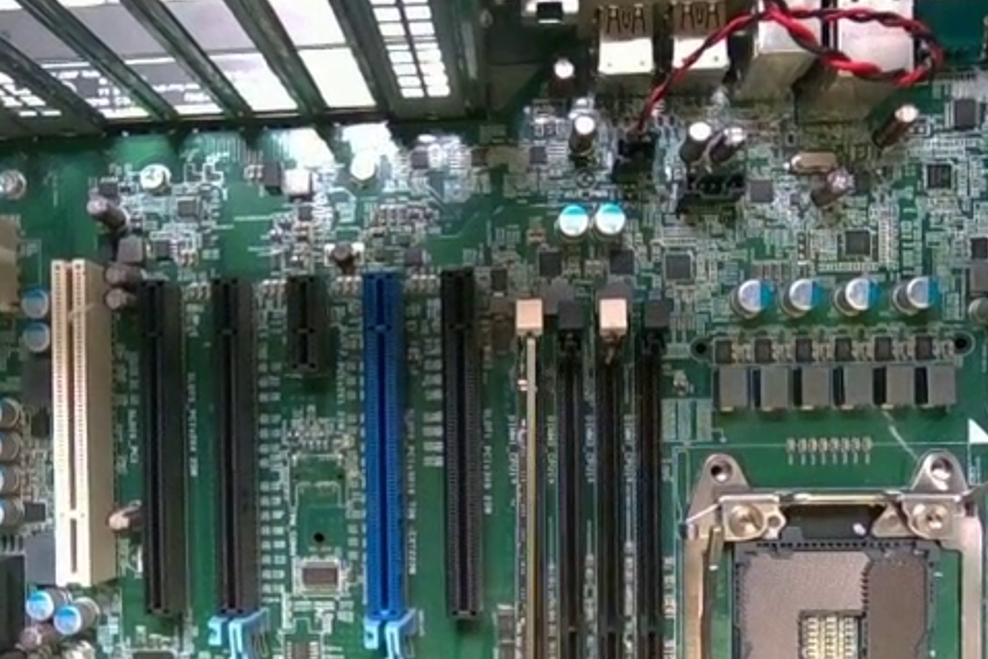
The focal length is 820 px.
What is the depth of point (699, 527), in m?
0.213
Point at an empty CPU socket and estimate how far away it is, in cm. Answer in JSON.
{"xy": [834, 643], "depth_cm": 21.1}
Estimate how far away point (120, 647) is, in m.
0.227
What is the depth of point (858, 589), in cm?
21.0
